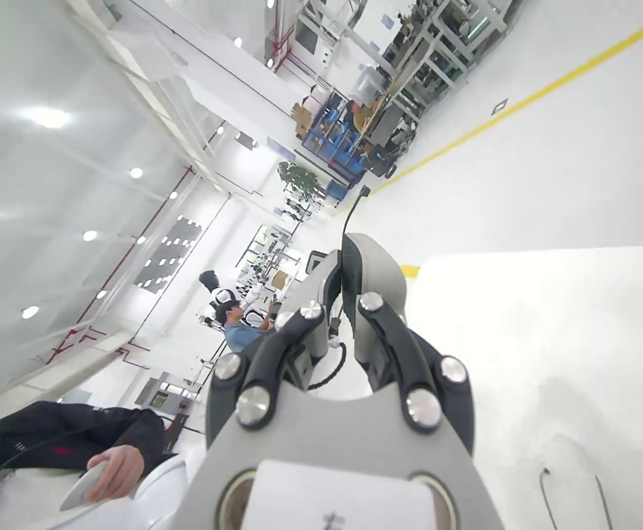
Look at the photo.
(1) please estimate depth for the spot at [266, 95]
Measure in meters.
Solution: approx. 4.78 metres
(2) The spot at [425, 296] — depth (meters)?
Solution: approx. 0.57 metres
(3) From where this photo was taken, how far away is the spot at [455, 116] (meters)?
Solution: approx. 2.69 metres
(4) what is distance between the spot at [435, 93] and the spot at [266, 95]
Measure in meters.
Solution: approx. 3.43 metres
(5) Which of these two is further from the camera: the spot at [435, 93], the spot at [542, 166]?
Solution: the spot at [435, 93]
